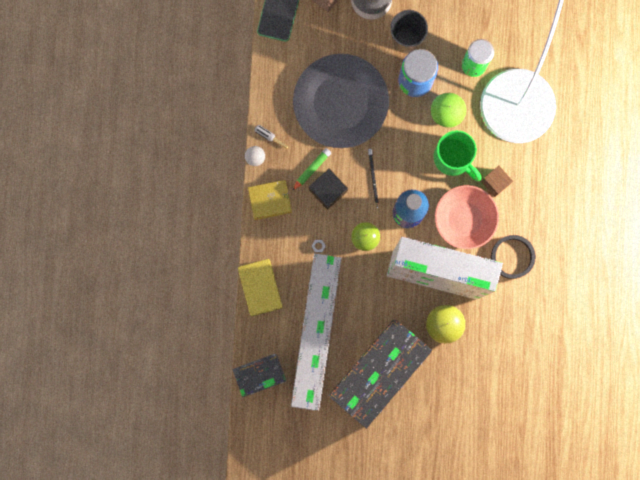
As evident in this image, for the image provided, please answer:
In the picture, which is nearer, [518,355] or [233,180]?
[518,355]

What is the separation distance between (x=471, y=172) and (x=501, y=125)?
122 millimetres

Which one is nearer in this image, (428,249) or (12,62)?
(428,249)

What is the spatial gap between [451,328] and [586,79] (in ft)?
2.039

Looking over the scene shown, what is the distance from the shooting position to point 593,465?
9.196ft

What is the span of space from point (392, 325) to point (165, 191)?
3.691 ft

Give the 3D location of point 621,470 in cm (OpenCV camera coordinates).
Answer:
(63.1, 48.3, 280.2)

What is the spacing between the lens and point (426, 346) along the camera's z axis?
2730mm

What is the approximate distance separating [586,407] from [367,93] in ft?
2.663

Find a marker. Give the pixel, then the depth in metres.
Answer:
[312, 168], 2.847 metres

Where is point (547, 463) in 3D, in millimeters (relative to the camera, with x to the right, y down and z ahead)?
(477, 468, 2803)

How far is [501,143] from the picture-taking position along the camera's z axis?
9.411ft

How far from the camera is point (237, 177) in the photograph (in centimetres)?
365.8

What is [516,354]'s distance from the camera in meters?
2.825

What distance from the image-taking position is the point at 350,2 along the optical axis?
9.508ft

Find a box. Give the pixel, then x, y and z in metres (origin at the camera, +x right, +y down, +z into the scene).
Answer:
(316, 332), at (-0.007, 0.182, 2.636)

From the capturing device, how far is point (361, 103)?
2.873 meters

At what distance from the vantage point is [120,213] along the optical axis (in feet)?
11.969

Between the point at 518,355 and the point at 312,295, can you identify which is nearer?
the point at 312,295
